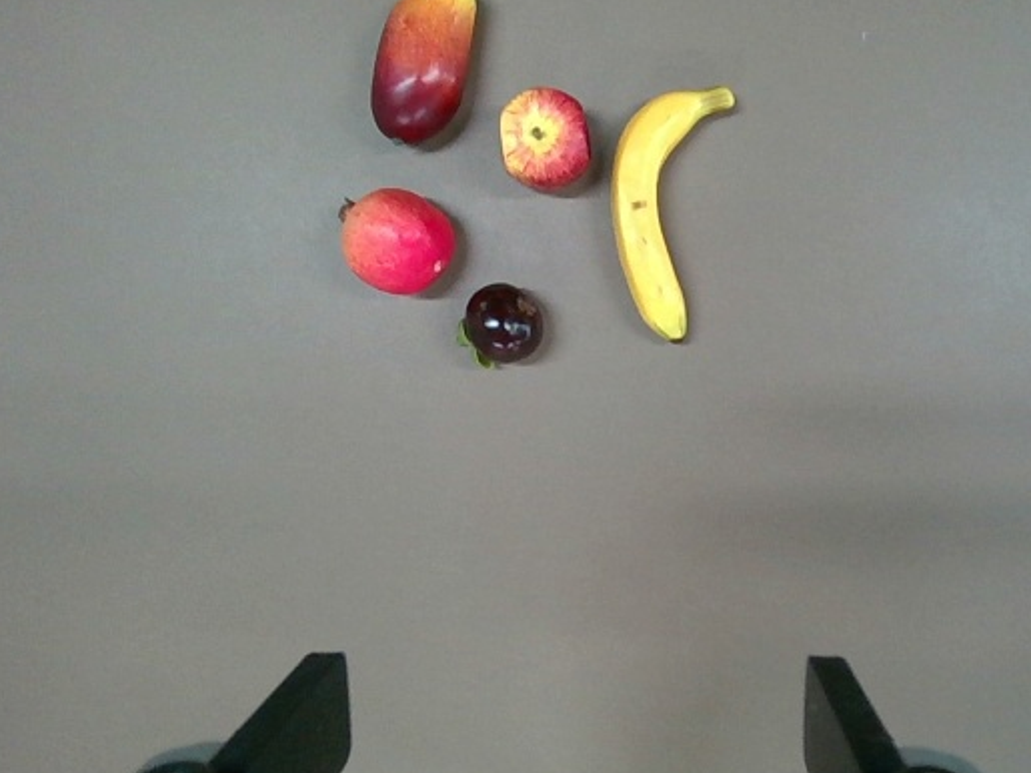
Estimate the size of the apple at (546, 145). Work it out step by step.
Actual size ~ 7.1 cm
Edges: (541, 86), (550, 190)
Size in pixels = sqrt((550 - 541)**2 + (190 - 86)**2) = 104 px
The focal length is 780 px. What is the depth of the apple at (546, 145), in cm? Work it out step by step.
Distance = focal length * actual size / size in pixels = 780 * 7.1 / 104 = 53.2 cm
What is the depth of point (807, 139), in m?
0.60
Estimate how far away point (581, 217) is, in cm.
61.5
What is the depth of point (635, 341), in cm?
62.6
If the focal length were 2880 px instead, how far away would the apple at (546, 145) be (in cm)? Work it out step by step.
Distance = focal length * actual size / size in pixels = 2880 * 7.1 / 104 = 196.6 cm
